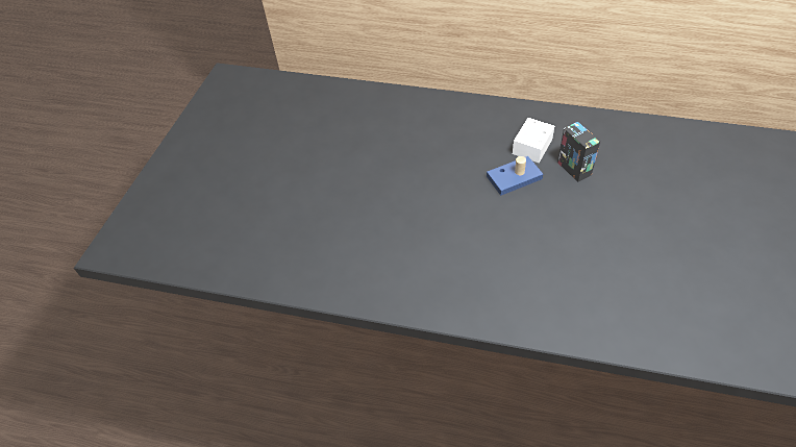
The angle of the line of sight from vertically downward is 39°.
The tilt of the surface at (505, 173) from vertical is 87°.
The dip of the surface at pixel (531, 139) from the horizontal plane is 0°.
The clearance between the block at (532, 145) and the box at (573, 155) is 30 mm.
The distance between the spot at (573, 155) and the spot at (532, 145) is 79 mm.
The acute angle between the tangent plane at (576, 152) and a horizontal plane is 90°.
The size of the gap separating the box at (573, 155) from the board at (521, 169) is 47 mm.
